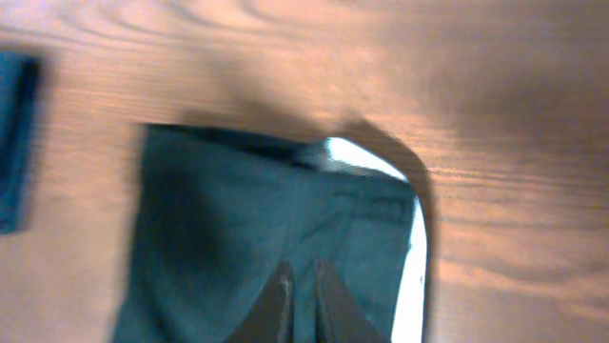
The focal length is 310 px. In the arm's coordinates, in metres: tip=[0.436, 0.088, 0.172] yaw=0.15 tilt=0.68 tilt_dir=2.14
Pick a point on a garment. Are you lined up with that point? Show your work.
Garment: pixel (239, 210)
Going straight down, the gripper lands at: (365, 250)
Gap right in the image ≈ -0.118 m
Gap up in the image ≈ 0.033 m
Image right, in the arm's axes = (cos(yaw), sin(yaw)) = (cos(0.15), sin(0.15)) = (0.989, 0.149)
Image up, in the arm's axes = (-sin(yaw), cos(yaw)) = (-0.149, 0.989)
Move = gap right * image right + gap up * image up = -0.118 * (0.989, 0.149) + 0.033 * (-0.149, 0.989) = (-0.122, 0.015) m
Target = tip + move = (0.436, 0.088) + (-0.122, 0.015) = (0.314, 0.103) m
Distance to move = sqrt((-0.122)^2 + 0.015^2) = 0.123 m
Lined up (within 0.02 m)? 0.123 >= 0.02, so no
